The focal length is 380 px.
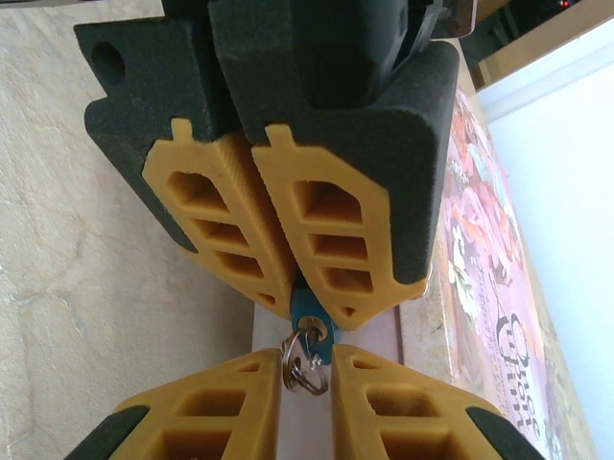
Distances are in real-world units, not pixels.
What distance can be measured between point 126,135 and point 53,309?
11.6cm

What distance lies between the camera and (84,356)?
5.72 inches

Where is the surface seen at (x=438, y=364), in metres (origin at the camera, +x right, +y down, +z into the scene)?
(0.040, 0.041, 0.112)

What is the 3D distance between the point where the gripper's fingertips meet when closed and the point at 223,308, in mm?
106

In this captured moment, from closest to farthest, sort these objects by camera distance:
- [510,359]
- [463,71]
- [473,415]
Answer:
[473,415] < [510,359] < [463,71]

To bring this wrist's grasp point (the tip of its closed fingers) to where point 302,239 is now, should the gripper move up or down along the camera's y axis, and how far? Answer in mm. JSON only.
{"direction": "up", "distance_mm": 32}

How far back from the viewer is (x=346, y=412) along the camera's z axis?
6.5 cm

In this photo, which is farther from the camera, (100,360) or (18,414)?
(100,360)

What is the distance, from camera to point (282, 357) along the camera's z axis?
0.293ft

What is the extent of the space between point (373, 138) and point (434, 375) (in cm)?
9.1

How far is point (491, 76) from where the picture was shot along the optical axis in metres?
0.67

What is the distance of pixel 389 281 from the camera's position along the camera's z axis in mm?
71

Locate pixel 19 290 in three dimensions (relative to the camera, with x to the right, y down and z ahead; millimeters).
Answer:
(-105, 23, 138)

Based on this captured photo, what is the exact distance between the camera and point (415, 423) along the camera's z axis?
0.06 m

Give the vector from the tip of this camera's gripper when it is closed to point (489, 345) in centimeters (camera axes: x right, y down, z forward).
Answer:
(7.3, 1.3, 5.6)

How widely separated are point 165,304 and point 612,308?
0.63m

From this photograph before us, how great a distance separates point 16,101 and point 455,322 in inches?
7.52

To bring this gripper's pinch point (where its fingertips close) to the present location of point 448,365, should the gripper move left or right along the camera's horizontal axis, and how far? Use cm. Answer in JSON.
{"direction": "right", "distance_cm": 4.2}

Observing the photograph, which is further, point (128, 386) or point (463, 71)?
point (463, 71)

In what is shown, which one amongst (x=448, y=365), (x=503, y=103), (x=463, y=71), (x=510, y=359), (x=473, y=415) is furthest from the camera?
(x=503, y=103)

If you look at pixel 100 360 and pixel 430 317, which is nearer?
pixel 430 317

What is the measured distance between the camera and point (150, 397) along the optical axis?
0.07 m

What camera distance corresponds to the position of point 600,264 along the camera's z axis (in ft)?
1.80

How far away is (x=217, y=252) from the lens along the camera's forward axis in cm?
8.5

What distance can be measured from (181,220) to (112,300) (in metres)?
0.10

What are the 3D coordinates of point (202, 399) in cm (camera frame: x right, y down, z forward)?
(-2.0, 3.3, 7.3)

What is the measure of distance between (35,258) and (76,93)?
79 millimetres
